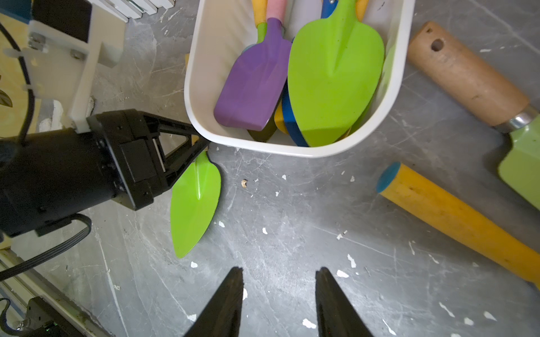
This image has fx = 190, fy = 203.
in-hand camera vertical offset from the gripper axis to the brown wooden handle located at [437, 54]: Up 9.6 cm
L/R of the white glossy rounded-rectangular storage box located at [225, 32] w.r.t. gripper: Left
the purple blade located at [248, 98] fingertip range: 14.1 cm
sideways alignment to the brown wooden handle located at [437, 54]: Right 10.8 cm
